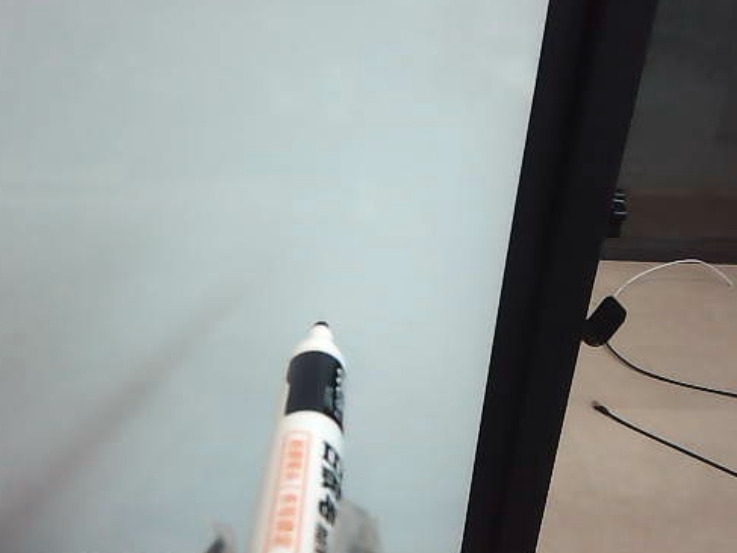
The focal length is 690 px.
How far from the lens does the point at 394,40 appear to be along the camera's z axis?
0.896 ft

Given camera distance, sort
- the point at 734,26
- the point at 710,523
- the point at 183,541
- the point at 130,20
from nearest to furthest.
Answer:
the point at 130,20, the point at 183,541, the point at 710,523, the point at 734,26

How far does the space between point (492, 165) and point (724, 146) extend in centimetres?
241.7

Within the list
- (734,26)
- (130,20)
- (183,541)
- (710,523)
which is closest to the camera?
(130,20)

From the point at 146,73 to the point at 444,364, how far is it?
0.186 m

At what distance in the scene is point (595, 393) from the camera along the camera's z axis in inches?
68.65

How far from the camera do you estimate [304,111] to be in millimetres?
283

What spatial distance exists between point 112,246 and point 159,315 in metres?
0.038

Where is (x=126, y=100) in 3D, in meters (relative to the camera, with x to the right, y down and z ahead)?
(-0.099, -0.071, 0.279)

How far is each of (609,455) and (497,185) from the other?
4.531 ft

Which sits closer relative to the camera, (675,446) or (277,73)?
(277,73)

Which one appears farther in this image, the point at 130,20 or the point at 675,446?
the point at 675,446

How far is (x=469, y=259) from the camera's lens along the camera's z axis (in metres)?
0.312

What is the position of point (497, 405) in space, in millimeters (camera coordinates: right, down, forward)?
(63, 63, 340)

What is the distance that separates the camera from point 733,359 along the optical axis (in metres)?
1.946

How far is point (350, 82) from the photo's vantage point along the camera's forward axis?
0.916 ft

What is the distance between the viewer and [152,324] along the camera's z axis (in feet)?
1.048

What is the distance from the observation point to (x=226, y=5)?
267 mm

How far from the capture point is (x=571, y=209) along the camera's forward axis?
0.288 m

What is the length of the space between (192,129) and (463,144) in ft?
0.371

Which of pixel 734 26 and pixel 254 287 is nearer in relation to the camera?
pixel 254 287

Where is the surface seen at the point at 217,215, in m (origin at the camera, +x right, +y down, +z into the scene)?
(-0.066, -0.026, 0.299)

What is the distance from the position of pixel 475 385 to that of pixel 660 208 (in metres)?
2.358
